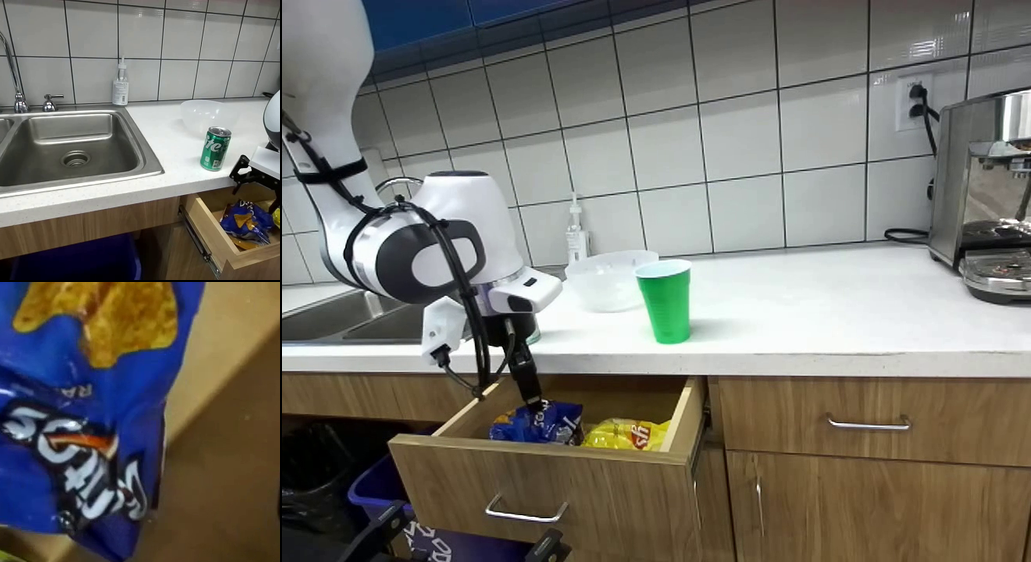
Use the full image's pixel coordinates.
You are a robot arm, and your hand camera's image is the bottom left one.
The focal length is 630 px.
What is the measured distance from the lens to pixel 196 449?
29.6cm

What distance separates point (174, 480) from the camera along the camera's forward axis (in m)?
0.299

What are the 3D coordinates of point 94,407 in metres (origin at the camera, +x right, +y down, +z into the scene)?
(-0.014, -0.004, 0.191)

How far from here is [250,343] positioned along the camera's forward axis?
280mm

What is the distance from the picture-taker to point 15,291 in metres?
0.174

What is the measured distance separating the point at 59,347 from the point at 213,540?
16.2cm

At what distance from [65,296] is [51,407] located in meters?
0.033

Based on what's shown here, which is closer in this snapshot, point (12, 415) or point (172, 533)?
point (12, 415)

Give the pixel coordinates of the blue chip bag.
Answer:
[49,354]

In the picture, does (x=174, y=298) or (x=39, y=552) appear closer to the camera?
(x=174, y=298)

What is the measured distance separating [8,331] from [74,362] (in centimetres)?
2.2

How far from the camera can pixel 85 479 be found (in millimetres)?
197

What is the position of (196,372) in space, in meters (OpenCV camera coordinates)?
(0.023, -0.021, 0.280)

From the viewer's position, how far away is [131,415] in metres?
0.200

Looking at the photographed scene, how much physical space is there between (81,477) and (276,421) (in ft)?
0.427

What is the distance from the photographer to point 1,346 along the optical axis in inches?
6.90

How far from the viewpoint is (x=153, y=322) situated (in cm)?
19.3
